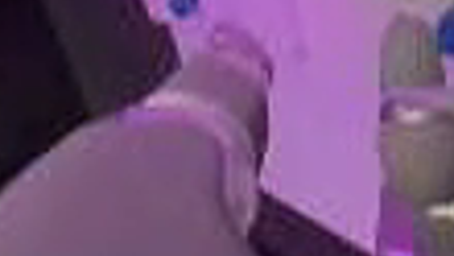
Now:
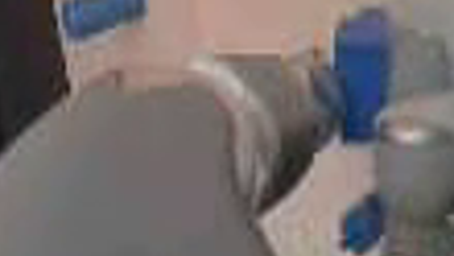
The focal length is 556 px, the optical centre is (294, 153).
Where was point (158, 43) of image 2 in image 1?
out of view
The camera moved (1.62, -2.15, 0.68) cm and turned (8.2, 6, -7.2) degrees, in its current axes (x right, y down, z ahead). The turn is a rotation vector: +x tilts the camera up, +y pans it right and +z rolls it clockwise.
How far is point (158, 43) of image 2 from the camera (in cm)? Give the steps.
Match in image 1: out of view, so can't triangulate
Estimated depth: about 25.3 cm
